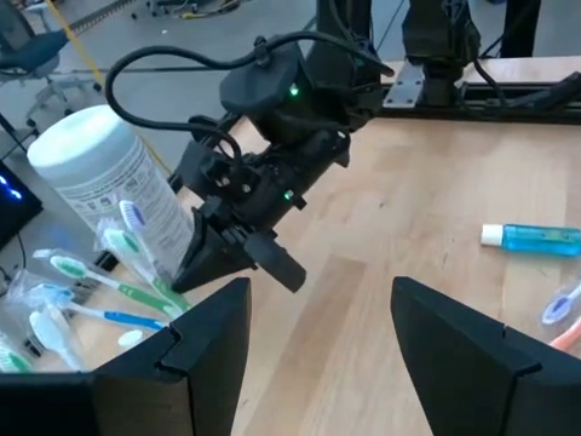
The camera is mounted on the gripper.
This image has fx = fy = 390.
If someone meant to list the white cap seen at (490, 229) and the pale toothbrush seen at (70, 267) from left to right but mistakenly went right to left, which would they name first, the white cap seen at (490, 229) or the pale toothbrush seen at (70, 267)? The white cap
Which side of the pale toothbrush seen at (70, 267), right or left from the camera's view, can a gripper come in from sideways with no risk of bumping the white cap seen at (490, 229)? Left
